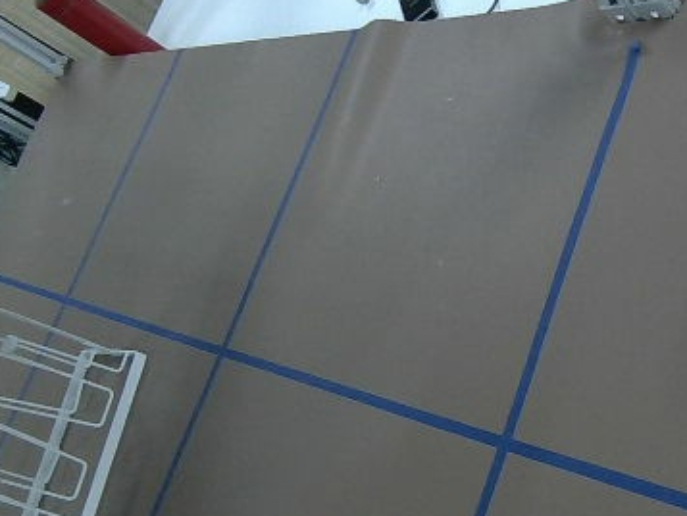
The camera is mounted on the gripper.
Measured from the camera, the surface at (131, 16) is 209.0 cm away.
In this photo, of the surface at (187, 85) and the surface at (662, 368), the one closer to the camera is the surface at (662, 368).
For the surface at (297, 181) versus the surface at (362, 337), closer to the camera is the surface at (362, 337).
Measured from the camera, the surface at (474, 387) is 70.4 cm away.
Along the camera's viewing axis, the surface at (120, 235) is 124.6 cm out.
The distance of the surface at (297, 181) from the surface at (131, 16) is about 125.2 cm.
